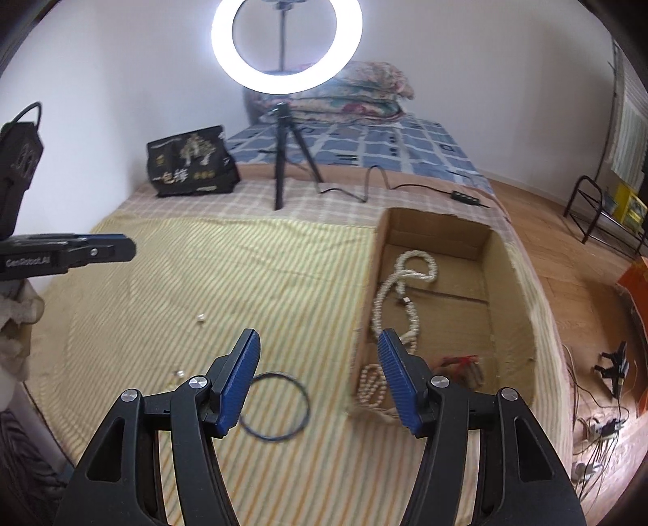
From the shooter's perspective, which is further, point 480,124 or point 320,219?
point 480,124

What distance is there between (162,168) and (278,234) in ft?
1.20

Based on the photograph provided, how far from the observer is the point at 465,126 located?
1.17m

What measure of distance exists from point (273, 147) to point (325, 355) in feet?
2.25

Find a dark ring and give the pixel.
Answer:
(275,407)

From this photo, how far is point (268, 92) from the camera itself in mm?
344

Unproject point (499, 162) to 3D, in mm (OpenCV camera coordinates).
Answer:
(1217, -719, 1238)

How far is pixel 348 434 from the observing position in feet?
0.59

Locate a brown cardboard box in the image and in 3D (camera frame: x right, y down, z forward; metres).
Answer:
(514,291), at (0.216, 0.024, 0.211)

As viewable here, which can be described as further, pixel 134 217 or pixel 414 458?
pixel 134 217

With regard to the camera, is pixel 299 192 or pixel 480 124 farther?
pixel 480 124

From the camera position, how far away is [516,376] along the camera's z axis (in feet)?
0.54

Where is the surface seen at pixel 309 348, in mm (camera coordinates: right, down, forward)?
(-9, 79, 242)

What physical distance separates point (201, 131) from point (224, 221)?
220mm

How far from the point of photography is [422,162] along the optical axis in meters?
0.64

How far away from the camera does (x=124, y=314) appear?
0.882 ft

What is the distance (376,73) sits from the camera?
76.7 cm

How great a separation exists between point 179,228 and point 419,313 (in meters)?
0.41

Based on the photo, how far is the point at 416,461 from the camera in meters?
0.15
